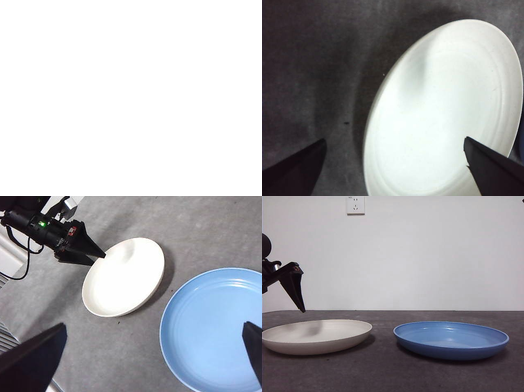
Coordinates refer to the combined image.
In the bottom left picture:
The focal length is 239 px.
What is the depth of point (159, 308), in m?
0.44
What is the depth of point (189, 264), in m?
0.47
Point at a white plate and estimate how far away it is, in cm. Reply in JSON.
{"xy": [124, 277], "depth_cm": 52.7}
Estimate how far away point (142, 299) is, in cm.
46.1
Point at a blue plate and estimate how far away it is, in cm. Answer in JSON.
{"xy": [230, 331], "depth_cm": 35.9}
